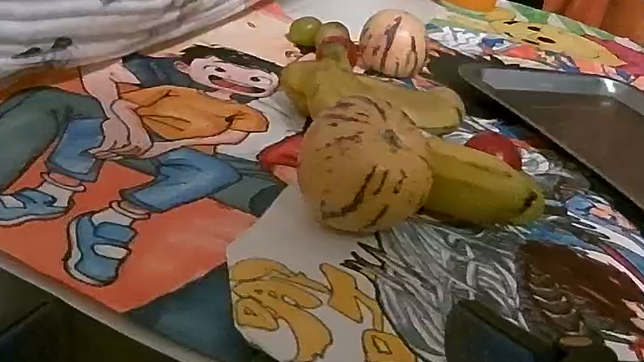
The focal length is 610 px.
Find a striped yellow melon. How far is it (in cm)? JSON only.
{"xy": [361, 176], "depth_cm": 21.2}
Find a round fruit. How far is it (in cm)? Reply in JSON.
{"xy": [393, 40], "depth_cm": 41.2}
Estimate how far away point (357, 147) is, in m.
0.216
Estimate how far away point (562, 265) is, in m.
0.223
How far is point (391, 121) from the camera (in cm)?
22.7
